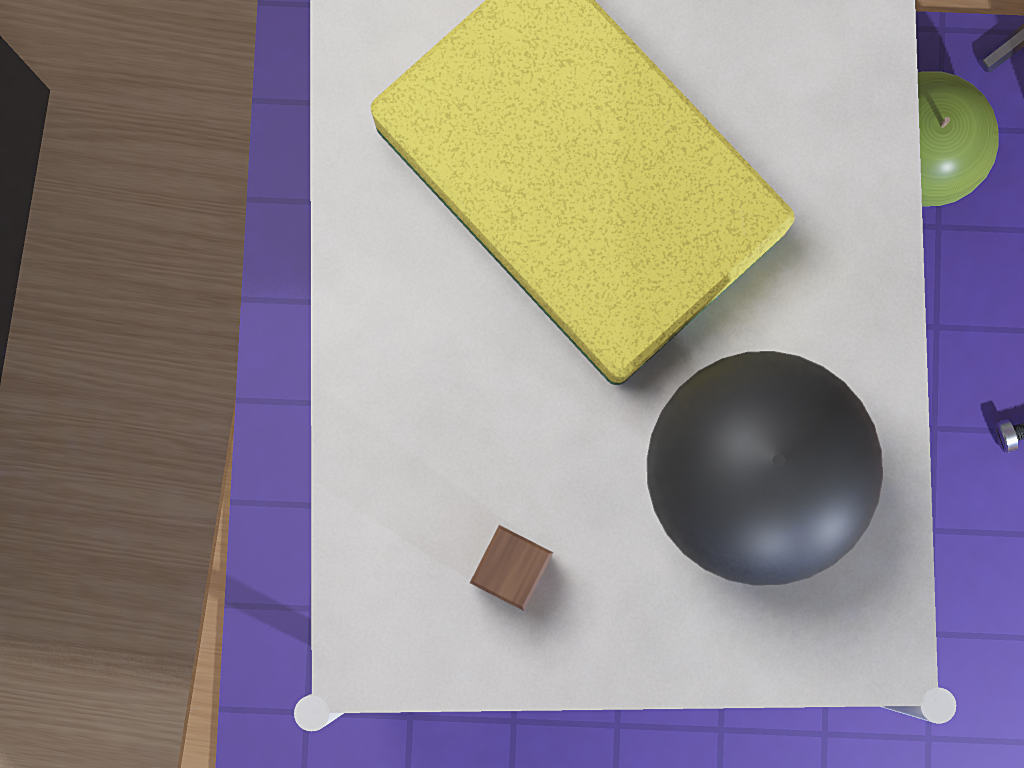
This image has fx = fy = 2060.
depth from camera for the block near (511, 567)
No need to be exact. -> Approximately 23 in.
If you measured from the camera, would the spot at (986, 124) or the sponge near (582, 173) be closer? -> The sponge near (582, 173).
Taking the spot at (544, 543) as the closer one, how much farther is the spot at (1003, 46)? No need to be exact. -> Approximately 15 in.
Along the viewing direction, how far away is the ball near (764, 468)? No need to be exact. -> Approximately 22 in.
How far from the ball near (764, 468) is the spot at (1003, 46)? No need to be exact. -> Approximately 20 in.
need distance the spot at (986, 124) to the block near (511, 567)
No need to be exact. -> Approximately 18 in.
